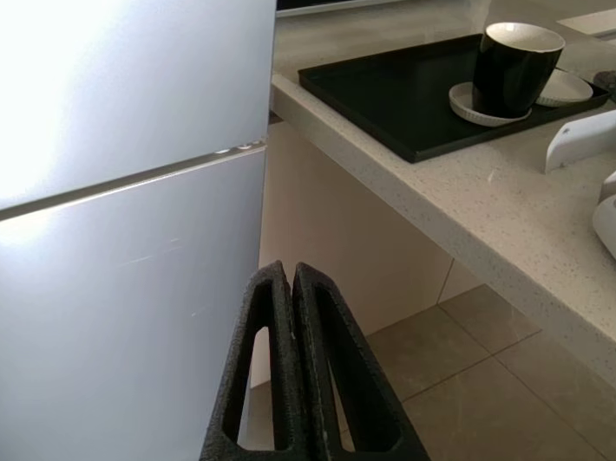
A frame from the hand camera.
What does the black cup measure across (centimeters)? Tell me briefly.
Answer:
About 8.2 cm across.
how far away is the black cup at (520, 47) from the fridge drawer at (29, 333)
(Unit: centimeters) Tell me briefly.
Answer:
It's about 71.9 cm.
Roughly how long would you say the black cup is (centimeters)? Tell me briefly.
Answer:
It measures roughly 11.6 cm.
